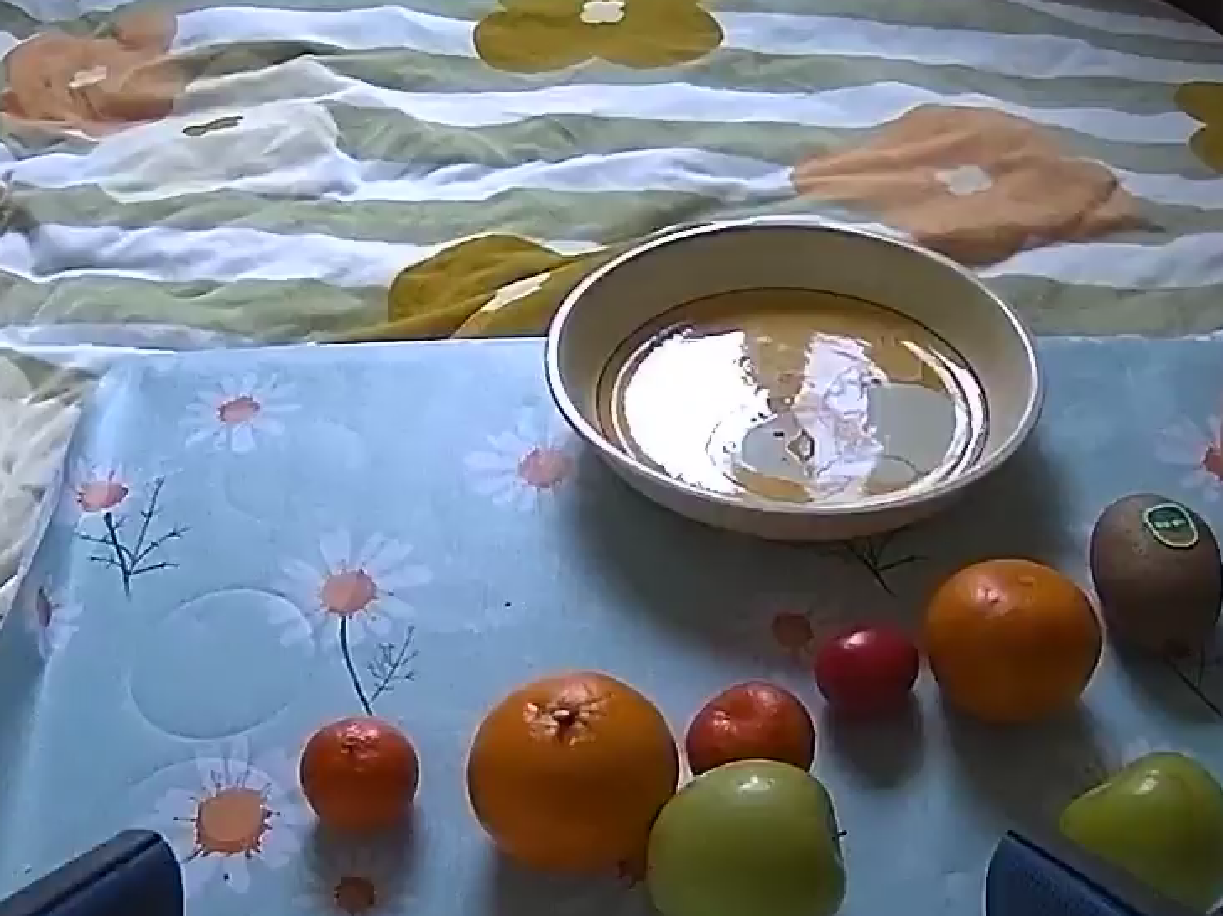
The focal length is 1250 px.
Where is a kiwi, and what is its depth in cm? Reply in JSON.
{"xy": [1156, 564], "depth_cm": 39.5}
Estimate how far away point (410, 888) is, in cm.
36.4
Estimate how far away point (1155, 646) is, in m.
0.400
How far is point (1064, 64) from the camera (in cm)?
117.3
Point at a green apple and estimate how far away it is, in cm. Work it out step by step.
Pixel: (747, 859)
Edge pixels: (648, 855), (841, 855)
Size in pixels = 841 - 648 = 193 px
Physical size: about 5.1 cm
Depth = focal length * physical size / size in pixels = 1250 * 5.1 / 193 = 33.0 cm
